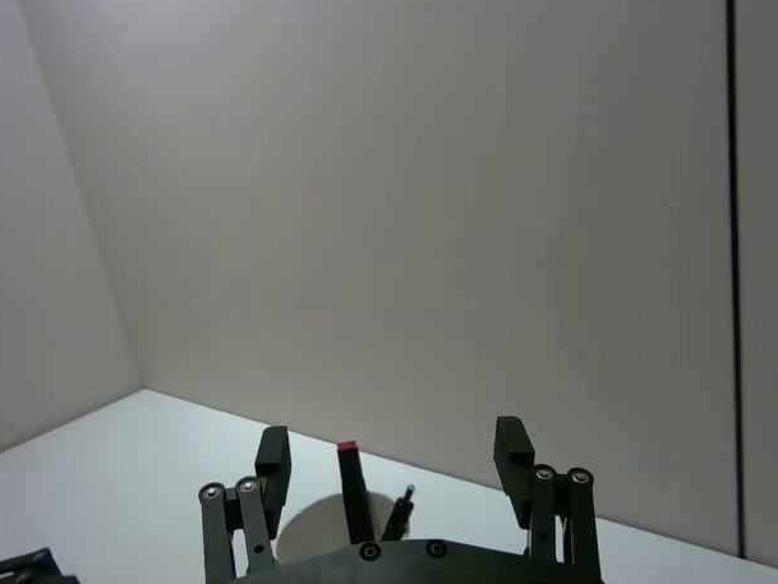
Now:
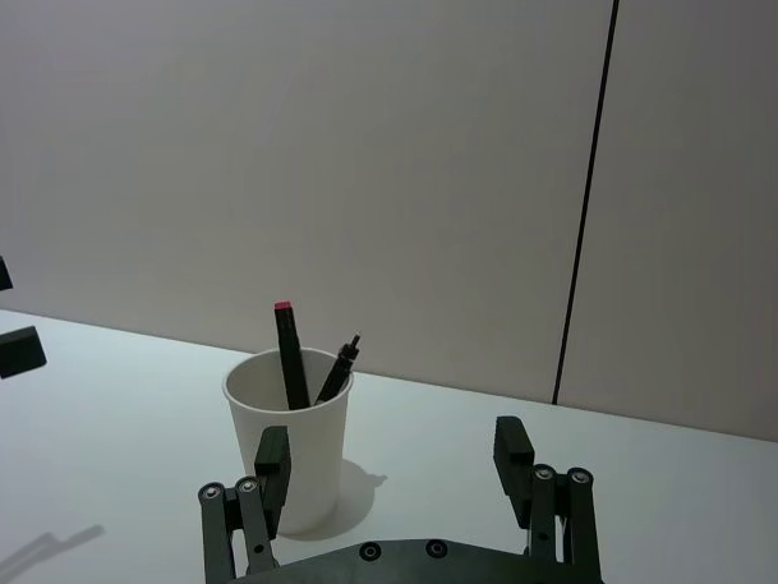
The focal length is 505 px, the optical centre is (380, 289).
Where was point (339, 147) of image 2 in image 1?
[430, 247]
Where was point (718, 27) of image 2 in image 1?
out of view
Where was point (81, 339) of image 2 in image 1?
[240, 435]
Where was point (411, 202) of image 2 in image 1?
[514, 299]
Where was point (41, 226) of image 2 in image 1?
[210, 335]
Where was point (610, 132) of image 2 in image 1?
[759, 192]
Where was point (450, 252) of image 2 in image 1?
[567, 354]
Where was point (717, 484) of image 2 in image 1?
out of view
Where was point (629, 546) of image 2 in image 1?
out of view
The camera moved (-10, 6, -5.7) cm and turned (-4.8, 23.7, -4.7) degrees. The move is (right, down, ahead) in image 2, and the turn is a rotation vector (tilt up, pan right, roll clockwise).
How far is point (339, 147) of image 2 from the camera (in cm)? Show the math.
Match in image 1: (430, 247)
Lens distortion: small
With the camera's turn undone = (430, 247) rotated by (4.8, -23.7, 4.7) degrees = (220, 196)
Shift in x = 220 - 339 = -119 px
Pixels from centre = 220 - 380 = -160 px
Depth = (focal length * move right - pixels from centre * move ahead) / shift = (505 * (-10) - (-160) * (-5.7)) / (-119) = (-5050 - 912) / (-119) = -5962 / (-119) = 50.1 cm
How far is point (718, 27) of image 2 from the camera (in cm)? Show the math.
Match in image 1: out of view, so can't triangulate
Estimated depth ≈ 38.3 cm
